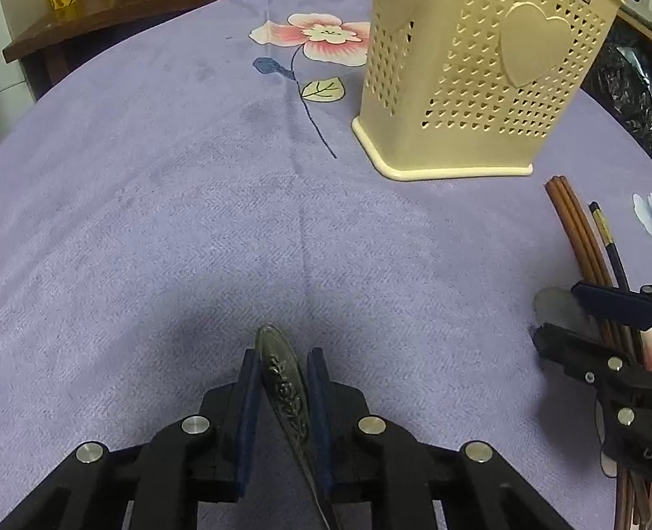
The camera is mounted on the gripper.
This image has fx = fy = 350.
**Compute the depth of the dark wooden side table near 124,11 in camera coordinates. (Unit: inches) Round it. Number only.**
18

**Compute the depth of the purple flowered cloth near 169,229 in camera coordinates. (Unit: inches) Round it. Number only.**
6

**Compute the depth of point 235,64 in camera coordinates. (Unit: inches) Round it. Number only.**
10

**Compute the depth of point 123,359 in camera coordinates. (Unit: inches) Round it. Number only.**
5

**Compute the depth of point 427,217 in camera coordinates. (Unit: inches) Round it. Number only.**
7

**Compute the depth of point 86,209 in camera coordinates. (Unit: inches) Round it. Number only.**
6

